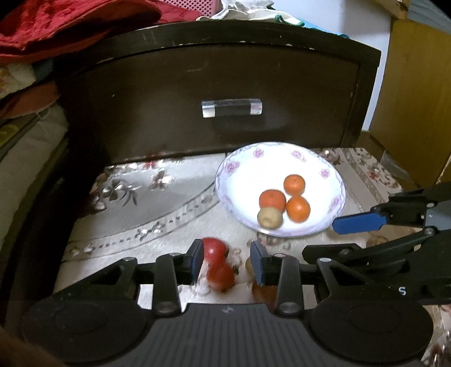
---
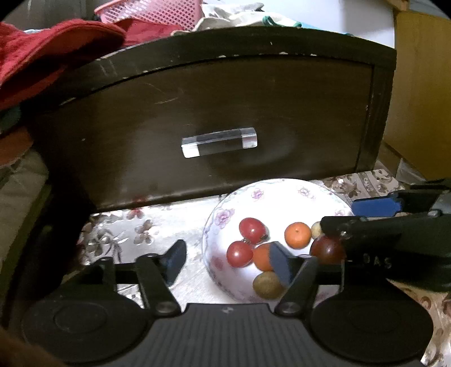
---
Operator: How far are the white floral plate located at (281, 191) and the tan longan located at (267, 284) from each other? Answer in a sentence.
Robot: The distance is about 5.3 in.
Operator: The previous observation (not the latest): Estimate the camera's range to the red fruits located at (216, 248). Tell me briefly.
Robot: About 8.4 in from the camera.
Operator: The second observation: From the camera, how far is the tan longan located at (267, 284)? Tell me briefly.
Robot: About 6.9 in.
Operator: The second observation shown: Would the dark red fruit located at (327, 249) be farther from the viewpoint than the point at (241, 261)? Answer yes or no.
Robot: no
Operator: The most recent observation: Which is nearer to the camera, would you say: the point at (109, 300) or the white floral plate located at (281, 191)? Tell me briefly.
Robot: Looks like the point at (109, 300).
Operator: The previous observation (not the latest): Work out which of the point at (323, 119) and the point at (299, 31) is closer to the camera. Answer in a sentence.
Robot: It looks like the point at (299, 31) is nearer.
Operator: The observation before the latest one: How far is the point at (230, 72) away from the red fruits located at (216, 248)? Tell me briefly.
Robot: Around 9.3 in, point to point.
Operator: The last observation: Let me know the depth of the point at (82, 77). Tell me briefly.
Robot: Estimated at 6.7 in.
